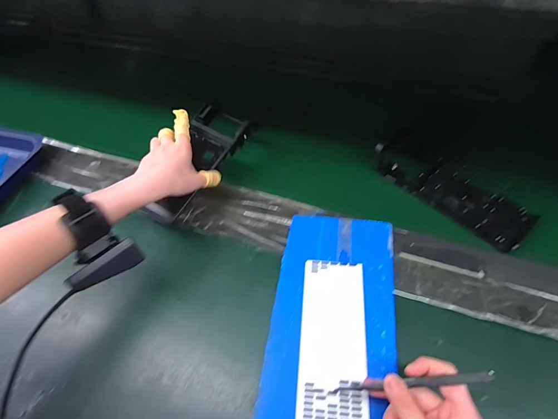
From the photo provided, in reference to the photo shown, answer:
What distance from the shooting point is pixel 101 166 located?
0.520 meters

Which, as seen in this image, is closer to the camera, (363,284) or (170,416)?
(170,416)

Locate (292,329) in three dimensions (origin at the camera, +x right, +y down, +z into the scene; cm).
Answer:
(1.4, 12.8, 33.2)

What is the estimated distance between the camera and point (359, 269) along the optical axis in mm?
365

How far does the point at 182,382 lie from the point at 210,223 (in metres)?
0.195

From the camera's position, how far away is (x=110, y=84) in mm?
1676

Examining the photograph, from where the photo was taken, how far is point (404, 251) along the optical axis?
0.390m

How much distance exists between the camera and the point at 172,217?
397mm

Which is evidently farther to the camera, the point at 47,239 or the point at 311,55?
the point at 311,55

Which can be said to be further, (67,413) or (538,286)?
(538,286)

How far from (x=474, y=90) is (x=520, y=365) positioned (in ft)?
1.650

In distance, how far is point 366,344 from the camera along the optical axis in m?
0.317

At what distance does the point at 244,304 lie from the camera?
14.00 inches

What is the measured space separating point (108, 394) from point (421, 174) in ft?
1.513

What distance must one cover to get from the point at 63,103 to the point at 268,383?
61.96 inches

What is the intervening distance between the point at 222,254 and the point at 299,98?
459 millimetres

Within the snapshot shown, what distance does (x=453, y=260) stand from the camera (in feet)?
1.247

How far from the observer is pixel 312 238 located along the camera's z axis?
39.7cm

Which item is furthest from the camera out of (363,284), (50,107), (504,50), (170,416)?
(50,107)

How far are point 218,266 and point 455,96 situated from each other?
21.95 inches

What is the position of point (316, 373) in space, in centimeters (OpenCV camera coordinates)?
(3.7, 16.0, 30.5)

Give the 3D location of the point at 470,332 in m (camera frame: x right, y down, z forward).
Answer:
(0.202, 0.130, 0.329)

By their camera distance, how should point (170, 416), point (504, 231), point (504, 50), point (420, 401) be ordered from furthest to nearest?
point (504, 50) → point (504, 231) → point (170, 416) → point (420, 401)
